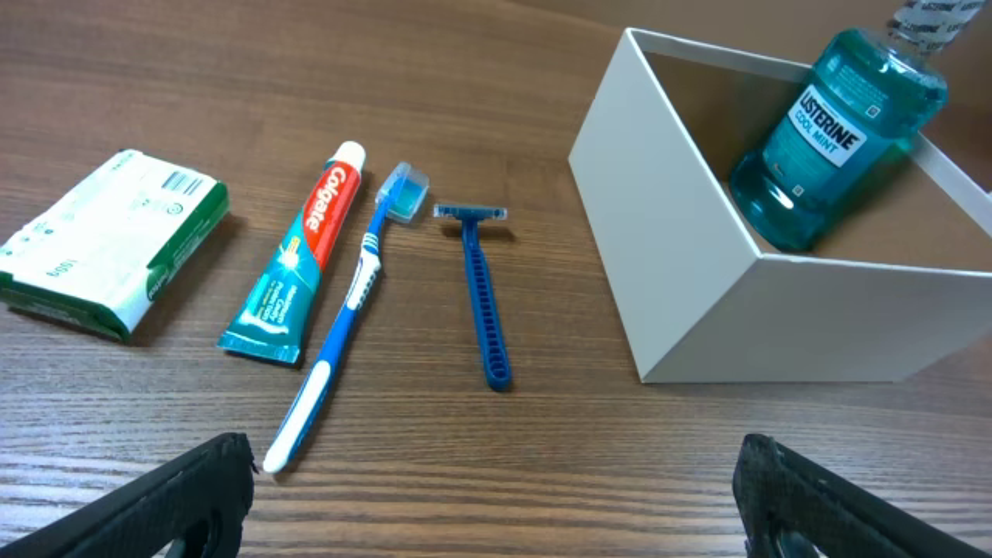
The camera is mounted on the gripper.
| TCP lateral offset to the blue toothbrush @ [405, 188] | Left by 2 in |
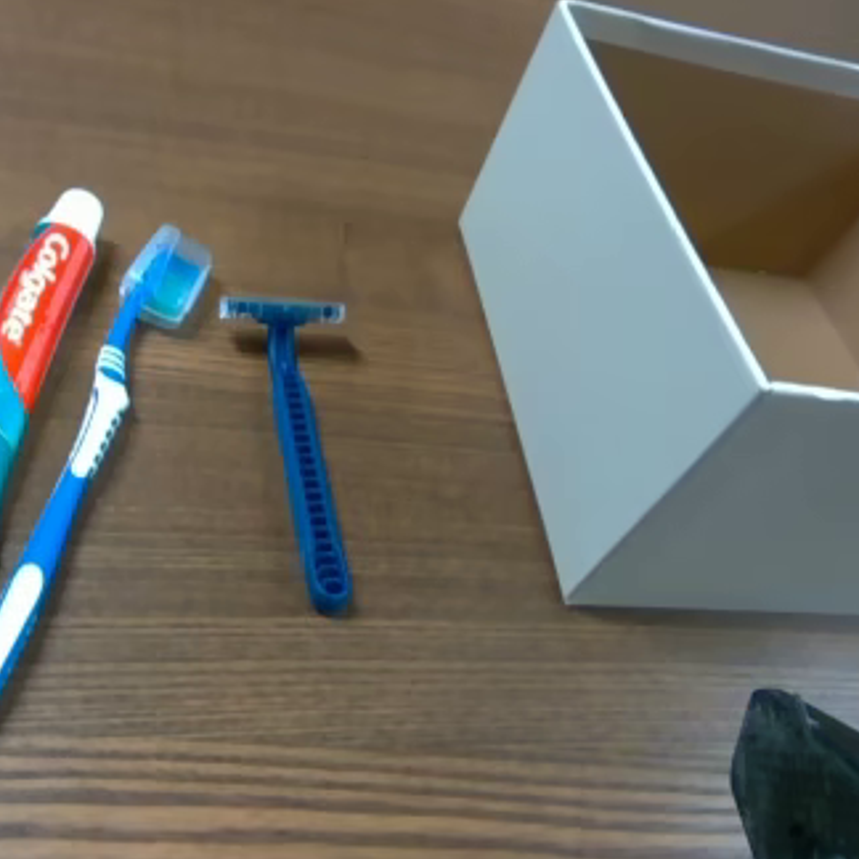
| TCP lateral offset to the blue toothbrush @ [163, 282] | Left by 2 in |
